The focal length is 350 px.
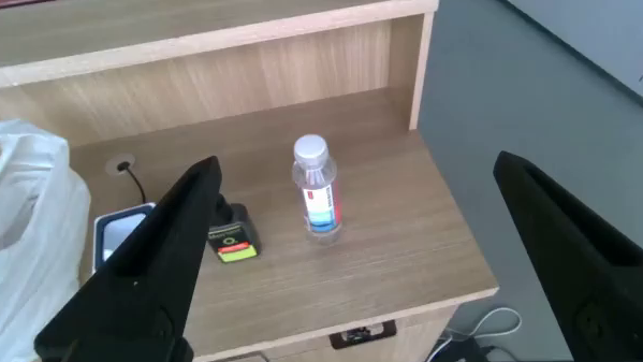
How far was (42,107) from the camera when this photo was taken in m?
0.667

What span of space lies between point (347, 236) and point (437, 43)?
1.953 meters

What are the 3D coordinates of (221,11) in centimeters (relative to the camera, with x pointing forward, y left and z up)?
(50.2, 14.2, 24.3)

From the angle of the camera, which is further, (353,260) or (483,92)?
(483,92)

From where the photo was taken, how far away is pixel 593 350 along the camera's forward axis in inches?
2.91

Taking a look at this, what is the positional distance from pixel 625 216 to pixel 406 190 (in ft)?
4.580

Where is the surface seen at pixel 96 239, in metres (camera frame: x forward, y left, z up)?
(0.514, 0.329, -0.085)

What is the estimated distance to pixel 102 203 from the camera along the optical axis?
63.4 cm

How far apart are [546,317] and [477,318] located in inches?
9.29

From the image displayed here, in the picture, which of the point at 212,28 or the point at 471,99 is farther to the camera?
the point at 471,99

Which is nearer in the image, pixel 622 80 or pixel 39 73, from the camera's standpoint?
pixel 39 73

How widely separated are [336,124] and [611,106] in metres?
1.841

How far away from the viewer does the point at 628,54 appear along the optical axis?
1755mm

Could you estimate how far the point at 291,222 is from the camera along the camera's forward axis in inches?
22.91

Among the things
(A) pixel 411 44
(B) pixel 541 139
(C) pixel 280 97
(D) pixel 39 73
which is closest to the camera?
(D) pixel 39 73

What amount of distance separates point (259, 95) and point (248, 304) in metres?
0.426

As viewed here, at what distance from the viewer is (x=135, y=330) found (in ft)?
0.222

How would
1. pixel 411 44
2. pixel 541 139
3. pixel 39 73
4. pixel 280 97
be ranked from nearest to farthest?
1. pixel 39 73
2. pixel 411 44
3. pixel 280 97
4. pixel 541 139

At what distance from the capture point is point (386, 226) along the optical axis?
565 millimetres

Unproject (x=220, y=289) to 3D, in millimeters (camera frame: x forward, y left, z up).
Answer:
(520, 149, -161)

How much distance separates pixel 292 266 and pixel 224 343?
0.138 m

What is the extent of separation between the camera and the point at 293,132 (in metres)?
0.709

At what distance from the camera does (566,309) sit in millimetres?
82
